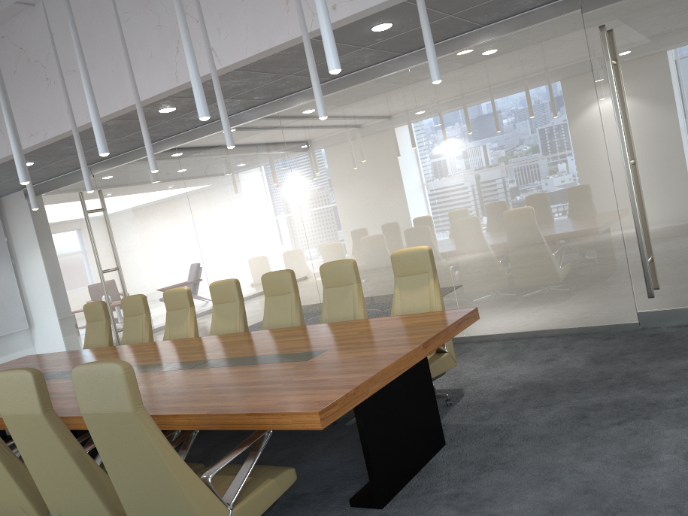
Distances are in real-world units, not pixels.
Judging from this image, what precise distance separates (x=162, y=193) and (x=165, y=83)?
3.61 m

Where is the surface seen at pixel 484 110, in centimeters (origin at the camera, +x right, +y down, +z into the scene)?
(157, -164, 744)

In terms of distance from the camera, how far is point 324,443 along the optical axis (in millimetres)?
5642

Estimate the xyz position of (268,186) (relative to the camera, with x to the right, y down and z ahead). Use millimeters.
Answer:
(-1039, -992, 9241)

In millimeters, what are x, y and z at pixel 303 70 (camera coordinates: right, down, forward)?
(-452, -2092, 7461)

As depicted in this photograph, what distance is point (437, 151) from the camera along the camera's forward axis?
7.82 m

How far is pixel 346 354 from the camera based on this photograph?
470 centimetres

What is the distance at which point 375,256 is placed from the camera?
8.53 metres

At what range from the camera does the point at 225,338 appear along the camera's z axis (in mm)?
6633

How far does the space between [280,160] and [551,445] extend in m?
5.67

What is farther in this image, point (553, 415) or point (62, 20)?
point (62, 20)

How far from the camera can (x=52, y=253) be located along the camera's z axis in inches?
478

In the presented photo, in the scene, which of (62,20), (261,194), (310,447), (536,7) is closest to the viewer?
(310,447)

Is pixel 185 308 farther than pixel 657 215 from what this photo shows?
Yes

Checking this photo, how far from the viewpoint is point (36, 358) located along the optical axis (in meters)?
8.44

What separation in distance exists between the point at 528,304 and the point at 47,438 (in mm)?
5354

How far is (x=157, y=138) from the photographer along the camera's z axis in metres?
9.94

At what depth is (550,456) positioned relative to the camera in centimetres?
442

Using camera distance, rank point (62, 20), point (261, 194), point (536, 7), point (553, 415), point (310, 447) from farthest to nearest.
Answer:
point (261, 194) > point (62, 20) > point (536, 7) > point (310, 447) > point (553, 415)

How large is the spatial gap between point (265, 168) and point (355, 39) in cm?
303

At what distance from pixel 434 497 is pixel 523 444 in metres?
0.89

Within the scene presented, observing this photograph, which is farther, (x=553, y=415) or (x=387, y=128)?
(x=387, y=128)

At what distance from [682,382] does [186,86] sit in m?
5.40
